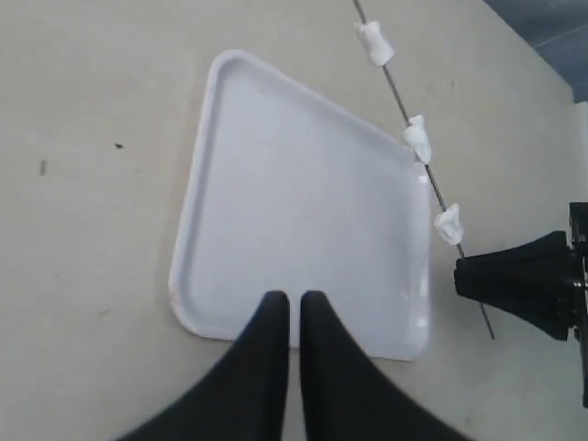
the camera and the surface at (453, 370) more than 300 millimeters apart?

yes

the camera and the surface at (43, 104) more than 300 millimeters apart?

no

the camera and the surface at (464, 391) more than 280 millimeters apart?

yes

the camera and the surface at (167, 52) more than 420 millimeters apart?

no

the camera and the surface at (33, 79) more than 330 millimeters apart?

no

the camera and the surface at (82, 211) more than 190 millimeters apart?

yes

